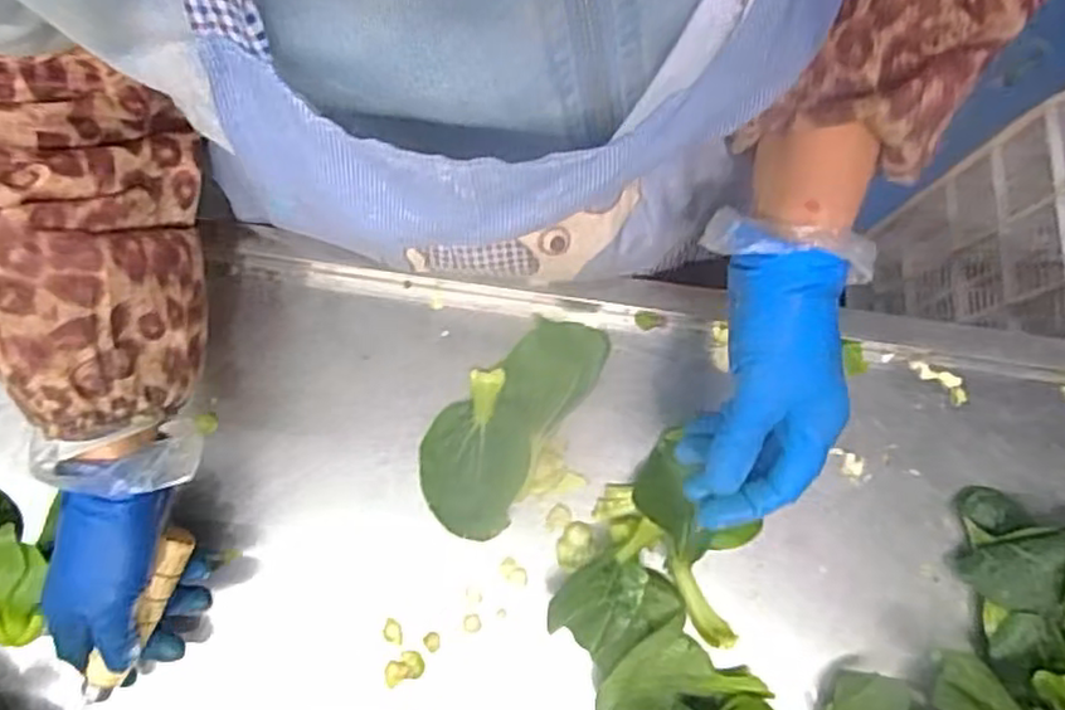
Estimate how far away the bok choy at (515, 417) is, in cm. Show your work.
Edges: (575, 322), (446, 530)
Real size ≈ 14.4 cm
Apparent size = sqrt((575 - 446)^2 + (530 - 322)^2) = 245 px
Focal length ≈ 800 px
Depth = focal length * real size / apparent size = 800 * 14.4 / 245 = 47.0 cm
